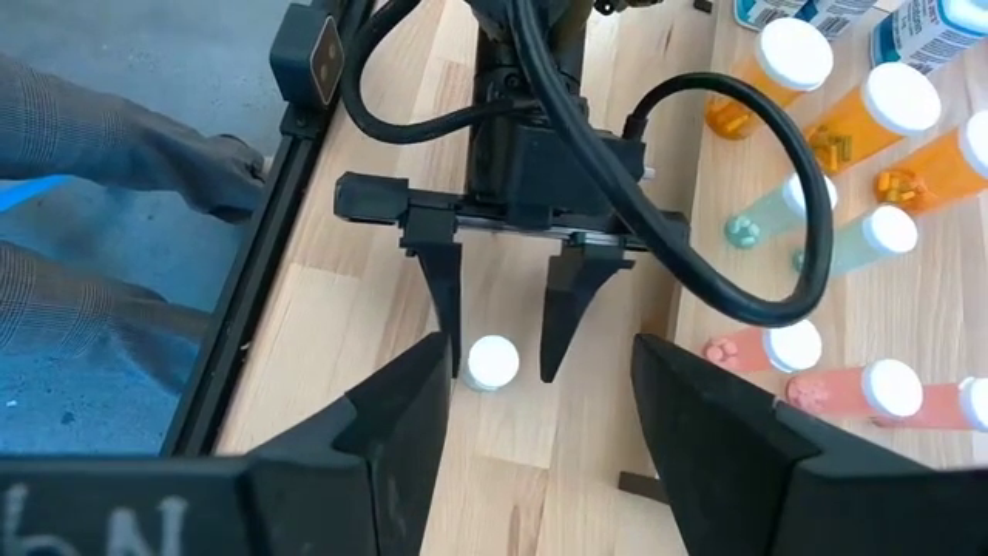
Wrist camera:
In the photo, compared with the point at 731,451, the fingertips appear higher.
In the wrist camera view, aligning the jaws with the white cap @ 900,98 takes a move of 226 mm to the right and 53 mm up.
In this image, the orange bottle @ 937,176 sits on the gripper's right.
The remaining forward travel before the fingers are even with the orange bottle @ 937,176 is 215 mm.
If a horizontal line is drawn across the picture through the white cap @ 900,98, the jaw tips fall below it.
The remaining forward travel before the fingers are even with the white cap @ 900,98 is 209 mm.
